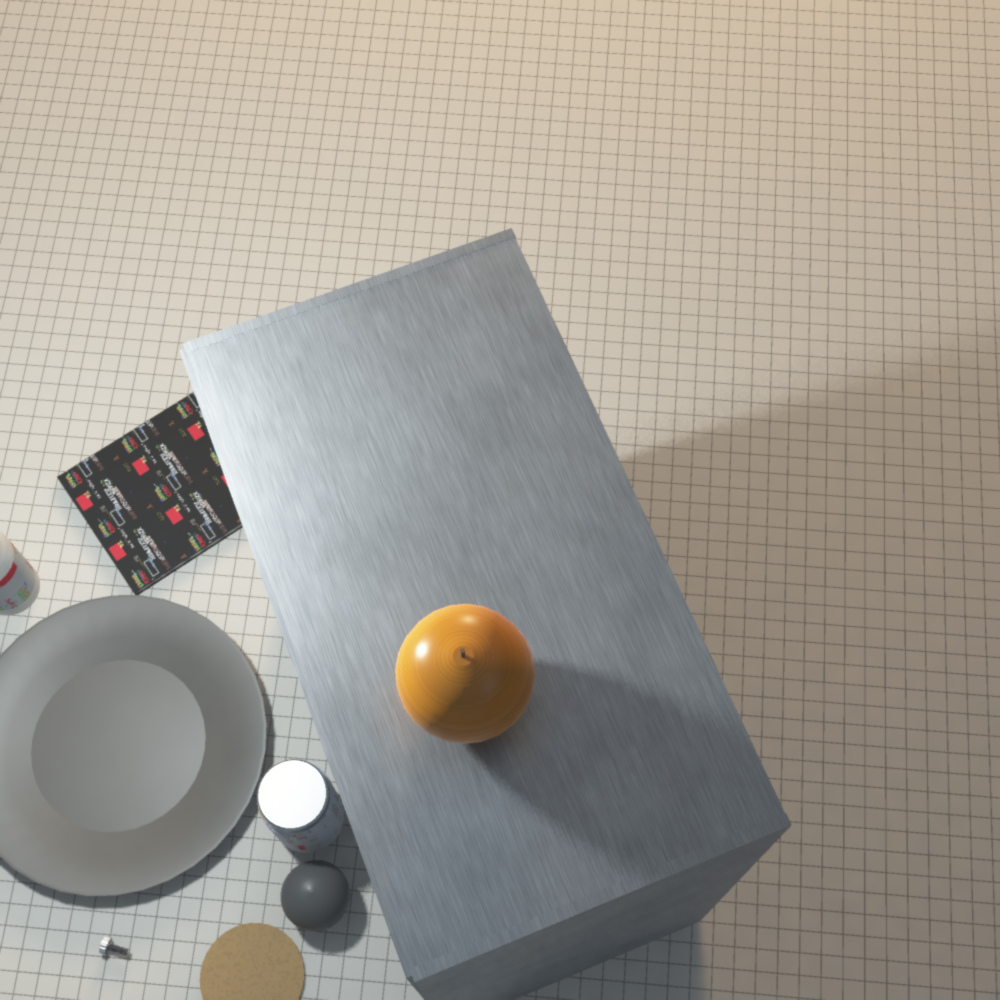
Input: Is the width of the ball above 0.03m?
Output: yes
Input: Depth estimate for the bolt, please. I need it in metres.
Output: approximately 1.26m
